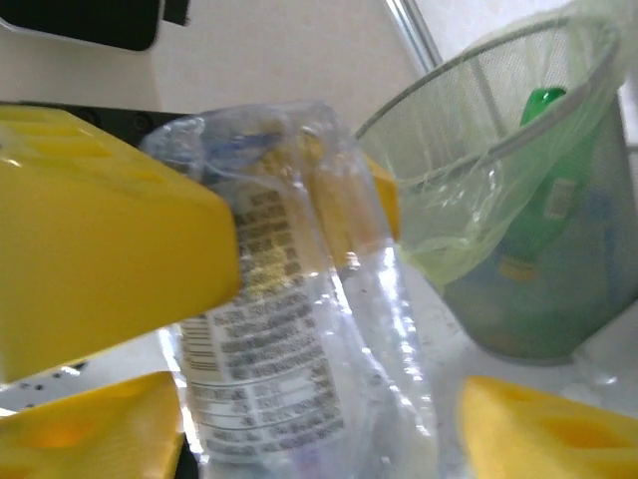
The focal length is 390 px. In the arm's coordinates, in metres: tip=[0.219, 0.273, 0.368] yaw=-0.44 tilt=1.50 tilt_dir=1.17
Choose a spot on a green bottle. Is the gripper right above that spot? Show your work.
Green bottle: pixel (541, 222)
Where the gripper would land: (321, 394)
Error right in the picture ~ 0.115 m
Error up in the picture ~ 0.216 m
Picture right, in the arm's axes = (cos(yaw), sin(yaw)) = (cos(-0.44), sin(-0.44)) = (0.905, -0.426)
Picture up, in the arm's axes = (-sin(yaw), cos(yaw)) = (0.426, 0.905)
Move = error right * picture right + error up * picture up = 0.115 * (0.905, -0.426) + 0.216 * (0.426, 0.905) = (0.196, 0.146) m
New position = tip + move = (0.219, 0.273) + (0.196, 0.146) = (0.415, 0.419) m
Distance to move = sqrt(0.196**2 + 0.146**2) = 0.244 m
Lined up (within 0.02 m)? 0.244 >= 0.02, so no
